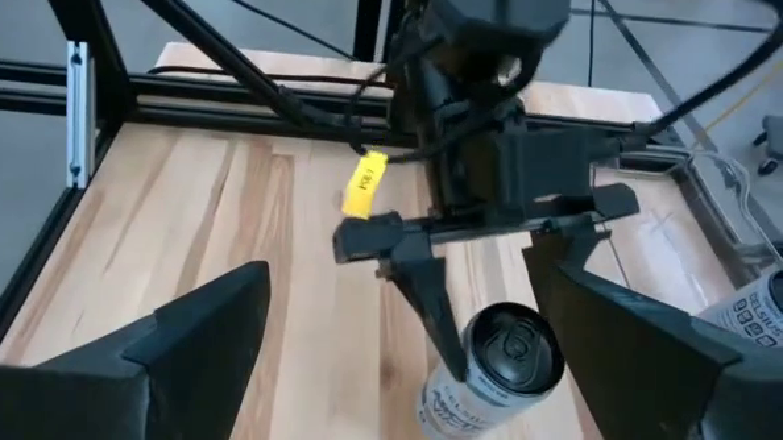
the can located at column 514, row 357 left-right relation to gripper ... Right
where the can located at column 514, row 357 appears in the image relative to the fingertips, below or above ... Below
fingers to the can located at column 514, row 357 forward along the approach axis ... 3.7 in
